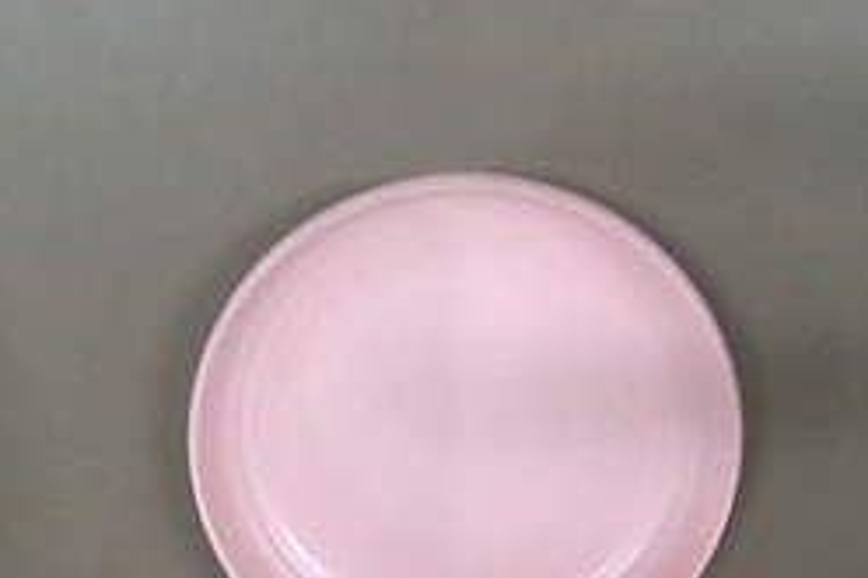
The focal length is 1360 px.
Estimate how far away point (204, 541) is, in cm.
52.1
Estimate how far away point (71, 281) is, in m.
0.49
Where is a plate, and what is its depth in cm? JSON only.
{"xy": [463, 415], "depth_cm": 50.6}
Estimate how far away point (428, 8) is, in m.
0.47
